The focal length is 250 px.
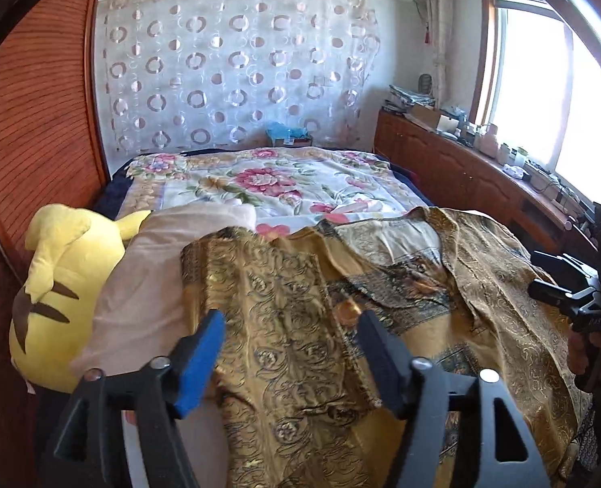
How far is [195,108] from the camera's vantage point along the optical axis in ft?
4.954

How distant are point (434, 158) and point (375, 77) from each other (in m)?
0.872

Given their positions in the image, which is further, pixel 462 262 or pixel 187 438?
pixel 462 262

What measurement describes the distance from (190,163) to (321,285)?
104.7cm

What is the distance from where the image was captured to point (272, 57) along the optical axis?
4.679ft

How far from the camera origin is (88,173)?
0.699 m

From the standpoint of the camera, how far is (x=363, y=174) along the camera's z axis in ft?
3.743

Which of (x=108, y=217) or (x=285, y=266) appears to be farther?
(x=108, y=217)

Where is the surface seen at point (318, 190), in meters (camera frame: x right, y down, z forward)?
(0.068, -0.204, 0.939)

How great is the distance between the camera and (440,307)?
0.230 metres

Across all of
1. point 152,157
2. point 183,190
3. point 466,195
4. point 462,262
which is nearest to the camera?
point 462,262

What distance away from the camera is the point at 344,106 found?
1.788 meters

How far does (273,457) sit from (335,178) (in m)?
1.042

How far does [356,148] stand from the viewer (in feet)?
6.761

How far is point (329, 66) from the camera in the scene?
154.8 cm

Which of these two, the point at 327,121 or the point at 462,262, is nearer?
the point at 462,262

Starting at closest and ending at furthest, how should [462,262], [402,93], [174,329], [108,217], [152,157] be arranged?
1. [174,329]
2. [462,262]
3. [108,217]
4. [152,157]
5. [402,93]

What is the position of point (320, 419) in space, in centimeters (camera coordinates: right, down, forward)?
(1.6, 12.7, 14.8)

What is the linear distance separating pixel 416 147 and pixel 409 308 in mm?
1745

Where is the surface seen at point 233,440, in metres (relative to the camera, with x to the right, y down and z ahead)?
(-0.038, 0.115, 0.109)

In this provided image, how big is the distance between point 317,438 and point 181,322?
136 millimetres

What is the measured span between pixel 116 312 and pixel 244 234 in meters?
0.147

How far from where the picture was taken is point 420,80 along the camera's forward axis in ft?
5.642
